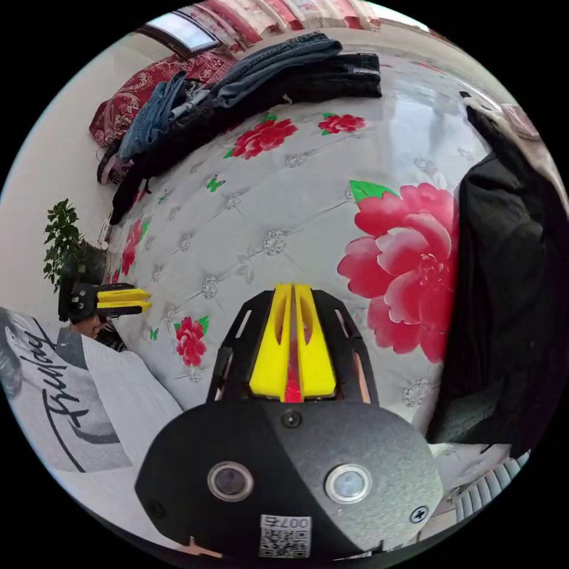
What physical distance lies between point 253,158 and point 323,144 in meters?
0.13

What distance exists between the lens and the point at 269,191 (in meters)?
0.22

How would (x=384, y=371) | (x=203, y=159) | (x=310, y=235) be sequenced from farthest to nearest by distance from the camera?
(x=203, y=159) → (x=310, y=235) → (x=384, y=371)

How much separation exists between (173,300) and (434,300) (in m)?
0.38

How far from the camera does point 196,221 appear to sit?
271 mm

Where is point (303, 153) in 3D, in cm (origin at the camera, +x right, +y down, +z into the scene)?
(2.8, -21.4, 20.6)

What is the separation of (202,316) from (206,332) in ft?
0.08

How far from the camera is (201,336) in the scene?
225 mm

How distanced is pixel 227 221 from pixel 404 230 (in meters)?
0.24

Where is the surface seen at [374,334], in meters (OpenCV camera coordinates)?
(0.086, 0.042, 0.144)

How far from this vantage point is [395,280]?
0.14 metres

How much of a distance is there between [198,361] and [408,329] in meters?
0.28

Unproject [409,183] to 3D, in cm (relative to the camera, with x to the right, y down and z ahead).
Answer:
(15.2, -13.2, 14.4)

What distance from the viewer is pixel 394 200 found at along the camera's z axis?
0.495ft

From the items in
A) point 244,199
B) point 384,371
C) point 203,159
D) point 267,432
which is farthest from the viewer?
point 203,159

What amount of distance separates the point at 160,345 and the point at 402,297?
400mm

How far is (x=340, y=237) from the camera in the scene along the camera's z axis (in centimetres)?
17.0

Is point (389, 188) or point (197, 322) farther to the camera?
point (197, 322)

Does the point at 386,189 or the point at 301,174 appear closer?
the point at 386,189

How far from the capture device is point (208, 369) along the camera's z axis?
0.697 ft

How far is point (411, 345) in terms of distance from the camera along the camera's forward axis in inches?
5.07

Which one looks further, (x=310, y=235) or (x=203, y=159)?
(x=203, y=159)

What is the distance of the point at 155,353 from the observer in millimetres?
274
